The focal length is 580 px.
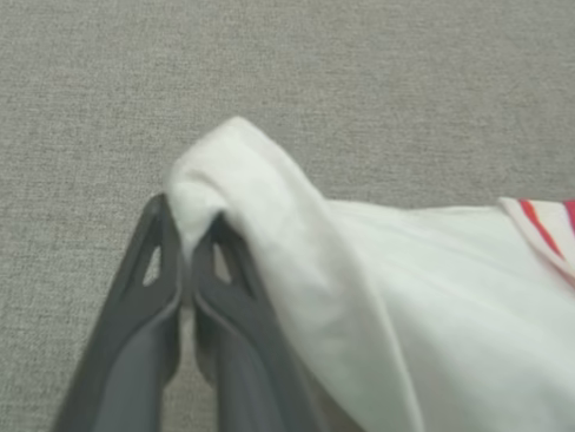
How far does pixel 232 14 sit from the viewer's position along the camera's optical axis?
0.931 ft

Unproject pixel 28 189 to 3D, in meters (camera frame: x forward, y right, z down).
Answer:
(0.192, -0.092, -0.009)

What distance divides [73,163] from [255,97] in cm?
8.2

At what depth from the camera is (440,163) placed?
0.230 metres

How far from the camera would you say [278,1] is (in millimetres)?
298

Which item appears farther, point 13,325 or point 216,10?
point 216,10

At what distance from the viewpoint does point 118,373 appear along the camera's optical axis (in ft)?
0.224

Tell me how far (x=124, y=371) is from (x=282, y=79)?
19.9 cm

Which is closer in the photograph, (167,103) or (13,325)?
(13,325)

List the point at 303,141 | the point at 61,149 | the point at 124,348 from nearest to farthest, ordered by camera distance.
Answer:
the point at 124,348
the point at 61,149
the point at 303,141

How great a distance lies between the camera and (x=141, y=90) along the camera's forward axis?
0.768 feet

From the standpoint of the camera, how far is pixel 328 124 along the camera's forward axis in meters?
0.235

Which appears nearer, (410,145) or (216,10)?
(410,145)

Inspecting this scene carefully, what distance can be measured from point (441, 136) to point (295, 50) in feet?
0.250

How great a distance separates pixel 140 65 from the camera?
245 millimetres

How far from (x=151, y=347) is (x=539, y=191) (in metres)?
0.189

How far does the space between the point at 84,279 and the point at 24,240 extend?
0.026m

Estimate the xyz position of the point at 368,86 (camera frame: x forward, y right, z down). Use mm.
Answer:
(255, 34, -56)

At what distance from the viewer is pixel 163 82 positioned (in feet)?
0.784

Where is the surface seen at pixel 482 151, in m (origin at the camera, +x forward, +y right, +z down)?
(0.238, 0.073, -0.025)

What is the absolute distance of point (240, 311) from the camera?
7.9 cm

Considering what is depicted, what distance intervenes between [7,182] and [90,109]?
0.159ft

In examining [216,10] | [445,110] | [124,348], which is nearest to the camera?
[124,348]
